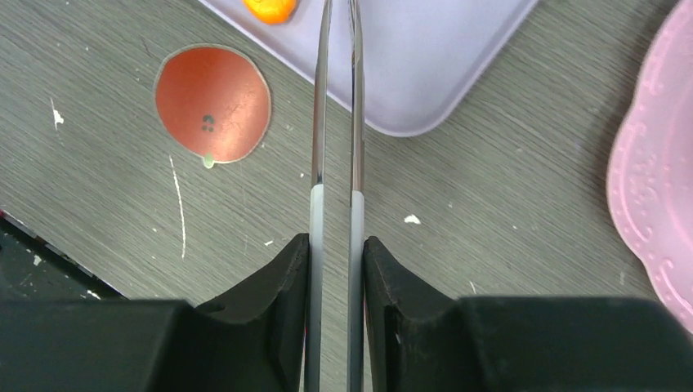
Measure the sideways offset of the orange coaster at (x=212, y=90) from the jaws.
Roughly 0.087 m to the left for the orange coaster.
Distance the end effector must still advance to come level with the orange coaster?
Around 0.136 m forward.
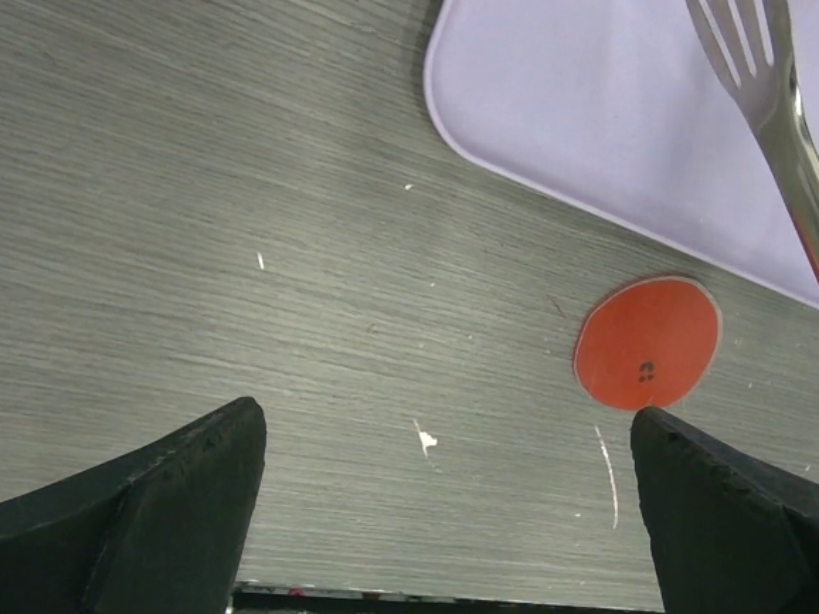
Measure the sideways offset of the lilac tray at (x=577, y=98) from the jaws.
Roughly 0.056 m to the right for the lilac tray.
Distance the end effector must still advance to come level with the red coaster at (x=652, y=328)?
Around 0.133 m forward.
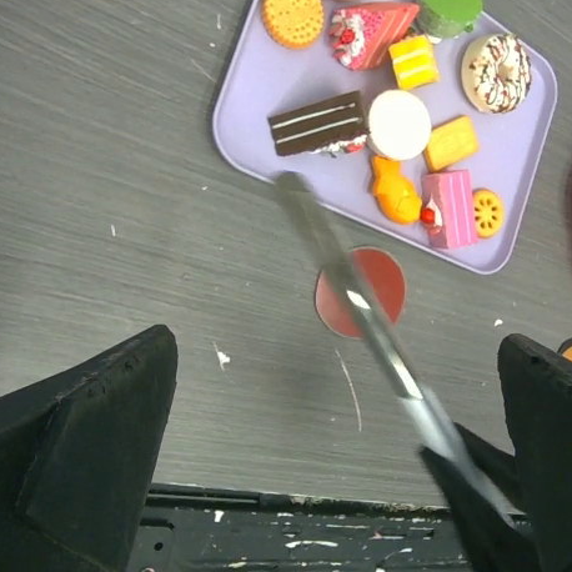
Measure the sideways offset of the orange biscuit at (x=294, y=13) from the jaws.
Roughly 0.033 m to the left for the orange biscuit at (x=294, y=13).
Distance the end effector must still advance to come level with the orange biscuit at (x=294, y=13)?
Around 0.319 m forward.
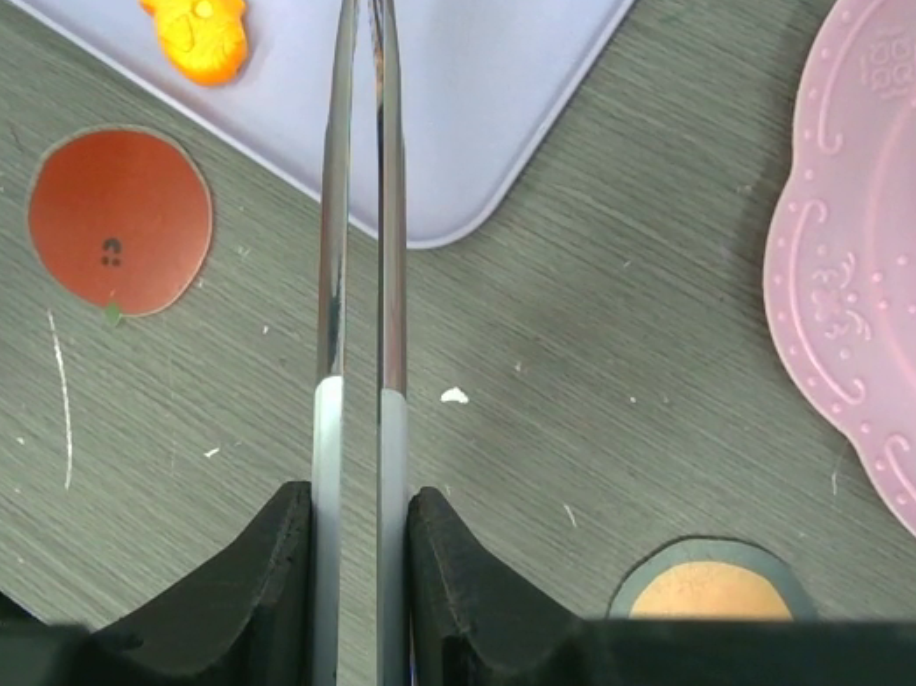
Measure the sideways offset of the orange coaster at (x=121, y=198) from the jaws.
Roughly 0.104 m to the left for the orange coaster at (x=121, y=198).
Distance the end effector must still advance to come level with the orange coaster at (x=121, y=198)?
Around 0.195 m forward.
